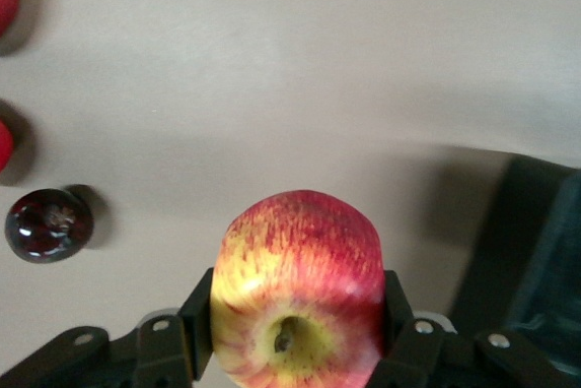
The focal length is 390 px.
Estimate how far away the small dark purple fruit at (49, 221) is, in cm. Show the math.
True span: about 5.9 cm
Edge pixels: (49, 189), (49, 262)
Span in the image = 262 - 189 = 73 px
Depth = focal length * true span / span in the image = 390 * 5.9 / 73 = 31.5 cm
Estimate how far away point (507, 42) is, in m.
0.307
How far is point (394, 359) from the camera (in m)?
0.093
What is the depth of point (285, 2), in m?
0.310
